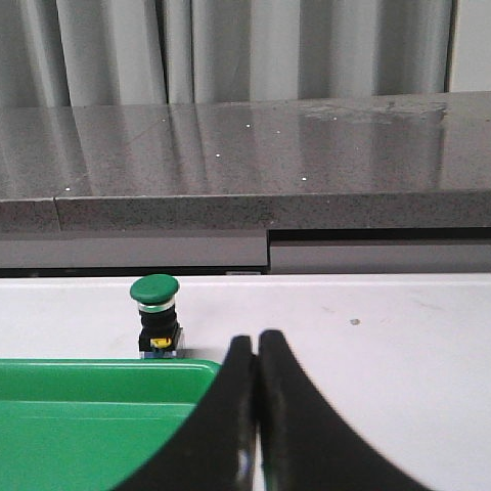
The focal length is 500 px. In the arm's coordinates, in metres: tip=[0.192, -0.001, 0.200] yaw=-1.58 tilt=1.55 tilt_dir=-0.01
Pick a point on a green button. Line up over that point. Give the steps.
Green button: at (154, 288)
Spot straight below the gripper: below the picture
Error right in the picture ≈ -0.086 m
Error up in the picture ≈ 0.253 m
Picture right, in the arm's axes = (cos(yaw), sin(yaw)) = (cos(-1.58), sin(-1.58)) = (-0.009, -1.000)
Picture up, in the arm's axes = (-sin(yaw), cos(yaw)) = (1.000, -0.009)
Move = error right · picture right + error up · picture up = -0.086 · (-0.009, -1.000) + 0.253 · (1.000, -0.009) = (0.254, 0.084) m
Target = tip + move = (0.192, -0.001) + (0.254, 0.084) = (0.446, 0.083) m
Distance to move = √(0.254² + 0.084²) = 0.268 m
Lined up before the move (within 0.02 m)? 0.268 ≥ 0.02, so no
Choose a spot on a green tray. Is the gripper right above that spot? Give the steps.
Green tray: at (15, 423)
Spot straight below the gripper: below the picture
Error right in the picture ≈ -0.187 m
Error up in the picture ≈ 0.197 m
Picture right, in the arm's axes = (cos(yaw), sin(yaw)) = (cos(-1.58), sin(-1.58)) = (-0.009, -1.000)
Picture up, in the arm's axes = (-sin(yaw), cos(yaw)) = (1.000, -0.009)
Move = error right · picture right + error up · picture up = -0.187 · (-0.009, -1.000) + 0.197 · (1.000, -0.009) = (0.199, 0.185) m
Target = tip + move = (0.192, -0.001) + (0.199, 0.185) = (0.391, 0.184) m
Distance to move = √(0.199² + 0.185²) = 0.272 m
Lined up (within 0.02 m)? 0.272 ≥ 0.02, so no
